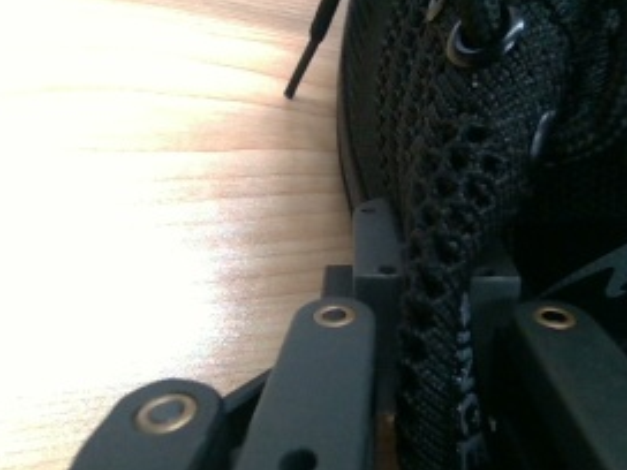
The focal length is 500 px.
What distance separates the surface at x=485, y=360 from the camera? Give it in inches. ~3.1 in
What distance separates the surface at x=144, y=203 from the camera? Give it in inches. ~5.2 in
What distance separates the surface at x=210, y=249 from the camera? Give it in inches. ~5.2 in
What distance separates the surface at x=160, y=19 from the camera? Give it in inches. ~6.2 in
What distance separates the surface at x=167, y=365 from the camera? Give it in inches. ~4.6 in
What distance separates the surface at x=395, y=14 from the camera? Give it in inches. ~3.8 in
